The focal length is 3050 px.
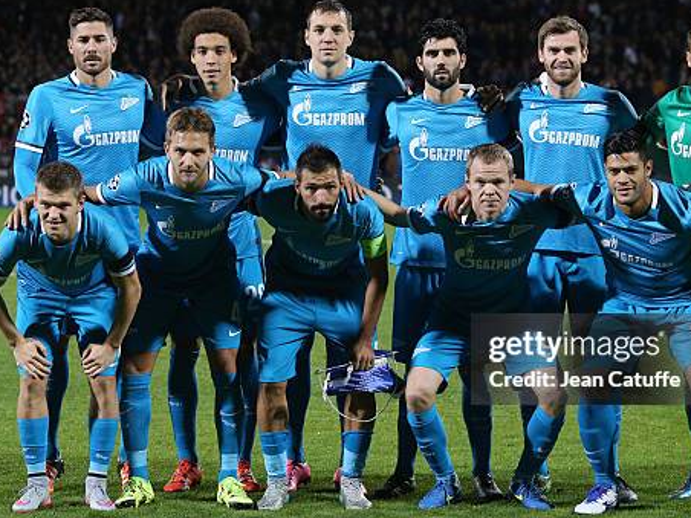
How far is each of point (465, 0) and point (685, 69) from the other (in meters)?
7.73

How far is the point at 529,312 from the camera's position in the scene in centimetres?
1432

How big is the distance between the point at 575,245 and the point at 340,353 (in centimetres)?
125

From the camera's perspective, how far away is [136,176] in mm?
13999

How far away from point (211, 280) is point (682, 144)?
2358 mm

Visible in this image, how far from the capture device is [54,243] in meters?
13.7

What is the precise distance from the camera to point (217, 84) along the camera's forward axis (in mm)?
15659

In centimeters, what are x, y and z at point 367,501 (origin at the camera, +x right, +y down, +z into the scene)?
(10, 112, 1404)

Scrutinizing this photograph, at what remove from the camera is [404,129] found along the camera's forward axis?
49.5 ft

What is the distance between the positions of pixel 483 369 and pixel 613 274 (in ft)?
2.54

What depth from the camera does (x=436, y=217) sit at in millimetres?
13941

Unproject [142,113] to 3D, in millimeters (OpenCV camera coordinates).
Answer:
(-1044, -749, 15727)

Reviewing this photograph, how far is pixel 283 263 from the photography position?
47.4ft

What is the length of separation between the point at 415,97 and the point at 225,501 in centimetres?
260

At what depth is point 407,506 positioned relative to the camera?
14.0 meters

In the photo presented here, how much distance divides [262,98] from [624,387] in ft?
9.25

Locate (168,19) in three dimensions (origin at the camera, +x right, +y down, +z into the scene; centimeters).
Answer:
(-416, -566, 7194)

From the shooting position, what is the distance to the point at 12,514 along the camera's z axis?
13.5m
